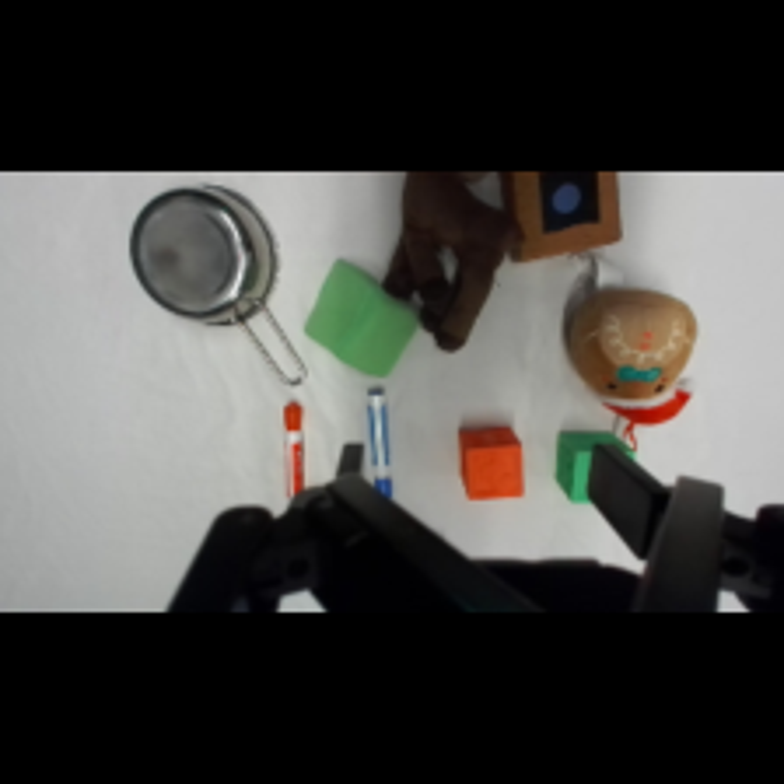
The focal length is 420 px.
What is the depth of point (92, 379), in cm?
46.3
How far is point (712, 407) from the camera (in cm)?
45.1
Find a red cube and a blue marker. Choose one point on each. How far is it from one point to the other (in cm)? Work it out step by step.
Red cube: at (491, 460), depth: about 42.3 cm
Blue marker: at (379, 439), depth: about 45.4 cm
Offset across the image: about 11.4 cm
Depth offset = 45.4 - 42.3 = 3.1 cm
Straight-line distance = sqrt(offset across the image^2 + depth offset^2) = sqrt(11.4^2 + 3.1^2) = 11.8 cm
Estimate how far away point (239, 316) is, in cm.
43.1
